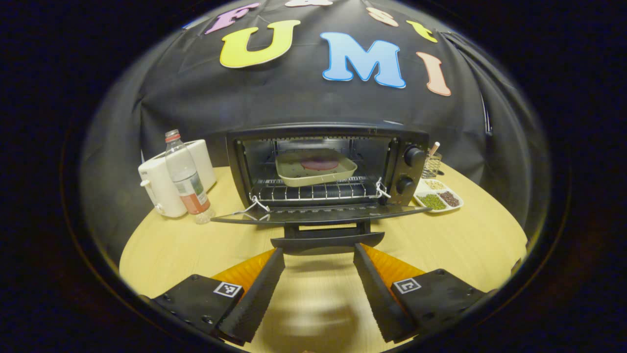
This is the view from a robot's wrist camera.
pixel column 211, row 166 camera range	0.44 meters.
pixel column 202, row 246 depth estimate	0.23 meters.
shallower of pixel column 349, row 266 and pixel column 197, row 187	Pixel column 349, row 266.
pixel column 210, row 109 observed depth	0.48 meters.
true distance pixel column 197, row 187 to pixel column 211, row 166	0.21 meters.
